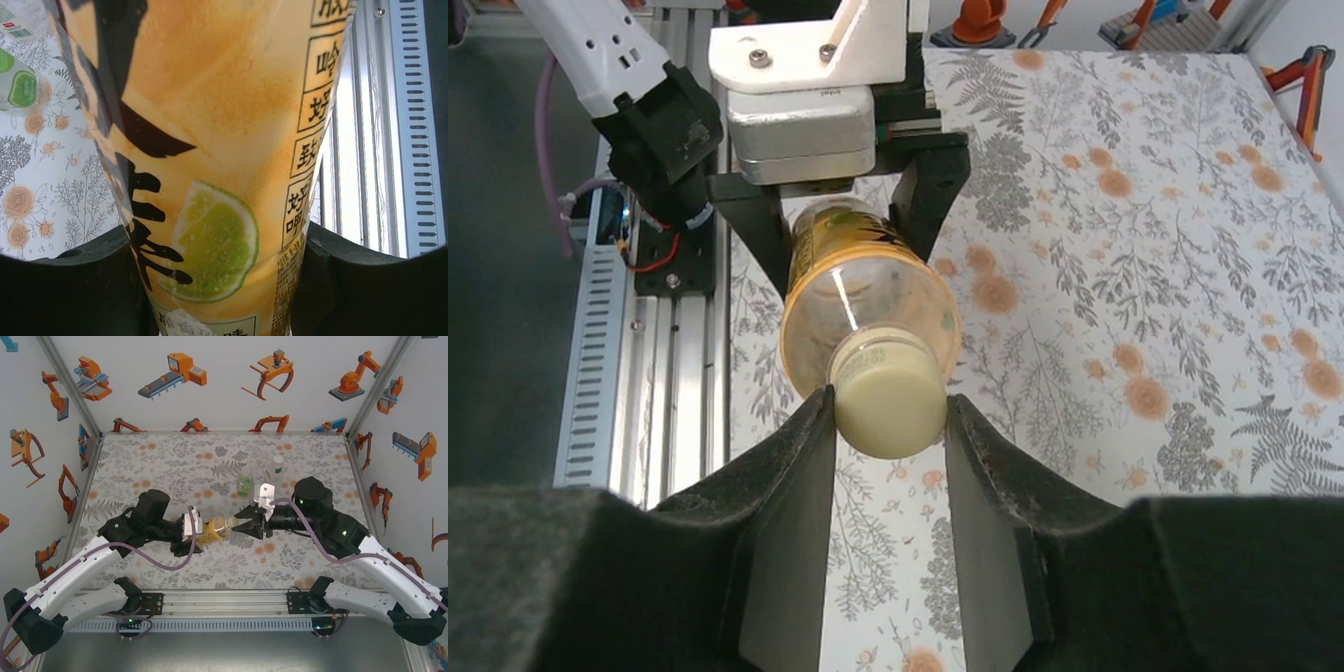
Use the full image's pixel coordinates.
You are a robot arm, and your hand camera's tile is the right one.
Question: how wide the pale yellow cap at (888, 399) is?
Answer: 0.028 metres

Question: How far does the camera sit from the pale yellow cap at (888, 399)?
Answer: 0.140 metres

